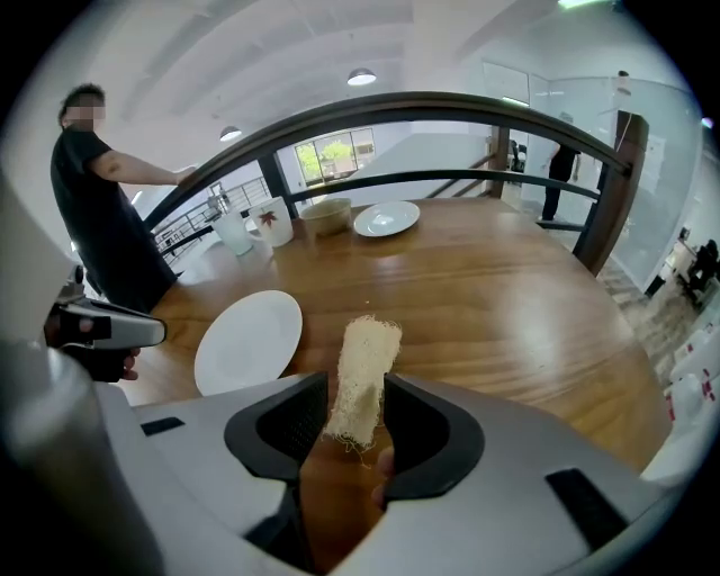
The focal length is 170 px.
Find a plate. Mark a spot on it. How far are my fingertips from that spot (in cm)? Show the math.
Where the fingertips would meet: at (346, 371), depth ≈ 10.7 cm
Plate: at (386, 218), depth ≈ 33.0 cm
Forward = object depth − fingertip depth = 33.0 − 10.7 = 22.3 cm
Right of the fingertips ≈ 6.8 cm
Down from the fingertips ≈ -20.1 cm
Straight-line distance = √(forward² + right² + down²) = √(22.3² + 6.8² + (-20.1)²) = 30.8 cm
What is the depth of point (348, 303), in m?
0.199
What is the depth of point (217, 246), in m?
0.499
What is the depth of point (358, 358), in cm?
12.0
